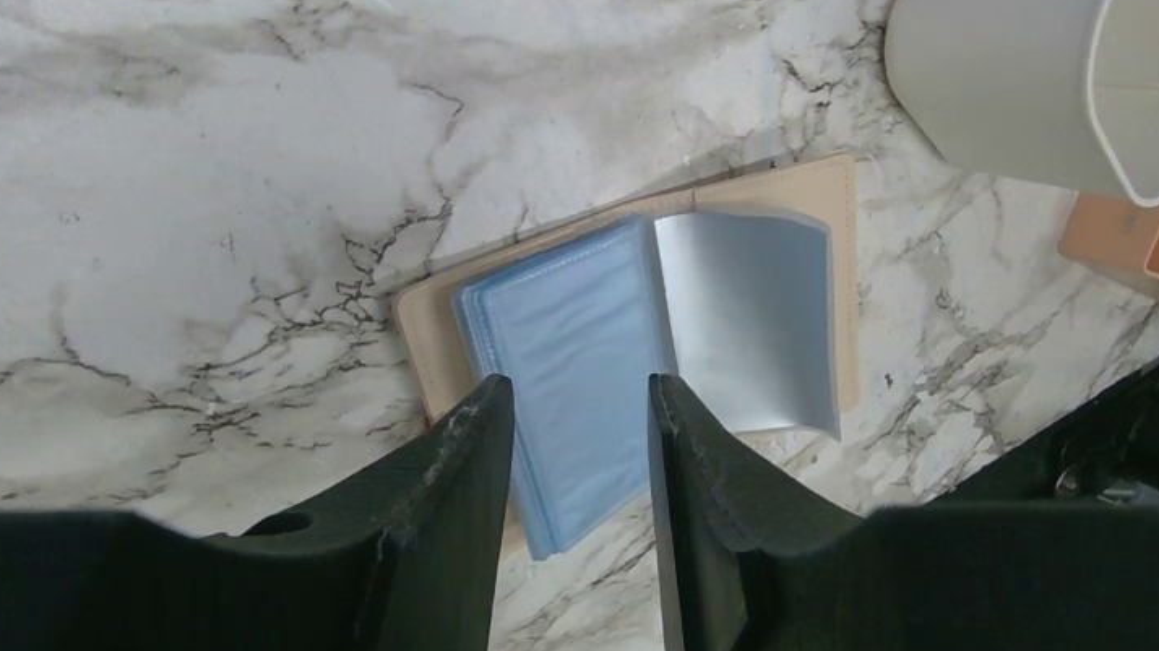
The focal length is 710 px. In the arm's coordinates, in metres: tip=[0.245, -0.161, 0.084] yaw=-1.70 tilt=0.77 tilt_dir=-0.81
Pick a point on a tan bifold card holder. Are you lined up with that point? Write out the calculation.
Tan bifold card holder: pixel (805, 194)
Going straight down, the gripper lands at: (485, 318)
Error right in the picture ≈ 0.117 m
Error up in the picture ≈ 0.026 m
Picture right, in the arm's axes = (cos(yaw), sin(yaw)) = (cos(-1.70), sin(-1.70)) = (-0.129, -0.992)
Picture up, in the arm's axes = (-sin(yaw), cos(yaw)) = (0.992, -0.129)
Move = error right × picture right + error up × picture up = 0.117 × (-0.129, -0.992) + 0.026 × (0.992, -0.129) = (0.011, -0.119) m
Goal = tip + move = (0.245, -0.161) + (0.011, -0.119) = (0.256, -0.280) m
Distance to move = √(0.011² + (-0.119)²) = 0.120 m
Lined up (within 0.02 m)? 0.120 ≥ 0.02, so no
